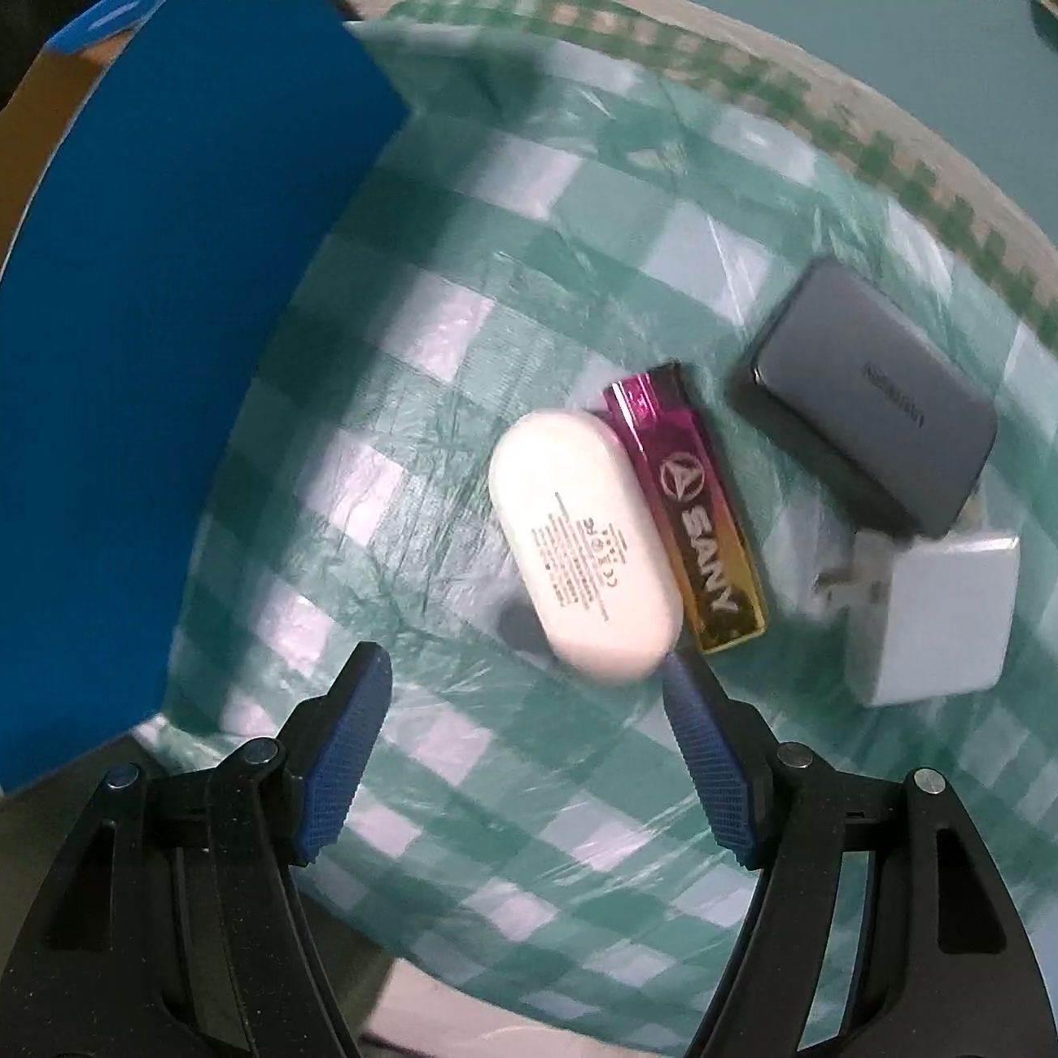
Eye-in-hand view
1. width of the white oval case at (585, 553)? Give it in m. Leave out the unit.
0.035
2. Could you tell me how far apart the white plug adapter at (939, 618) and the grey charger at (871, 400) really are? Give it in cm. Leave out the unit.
6.4
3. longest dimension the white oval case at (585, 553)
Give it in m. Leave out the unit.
0.072
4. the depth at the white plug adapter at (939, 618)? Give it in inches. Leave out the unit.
3.9
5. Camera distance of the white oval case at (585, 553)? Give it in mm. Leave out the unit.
121
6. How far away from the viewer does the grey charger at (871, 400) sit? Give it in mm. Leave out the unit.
90
